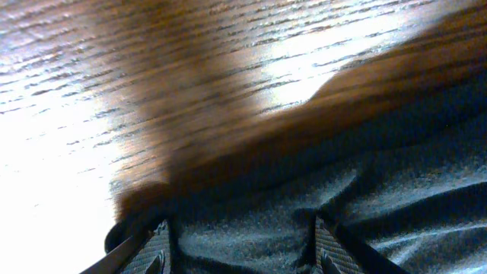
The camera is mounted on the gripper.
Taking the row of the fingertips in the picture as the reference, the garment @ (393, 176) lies above it.
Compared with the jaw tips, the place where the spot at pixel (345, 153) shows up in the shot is higher.
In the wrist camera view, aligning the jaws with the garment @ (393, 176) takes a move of 5 cm right and 3 cm up.
